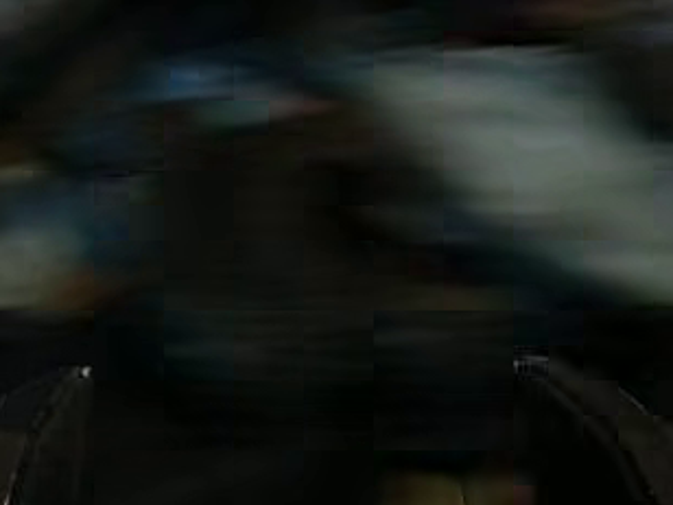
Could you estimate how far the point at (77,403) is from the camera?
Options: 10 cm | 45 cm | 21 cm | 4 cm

10 cm

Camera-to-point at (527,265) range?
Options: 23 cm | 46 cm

23 cm

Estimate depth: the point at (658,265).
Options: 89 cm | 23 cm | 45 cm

23 cm

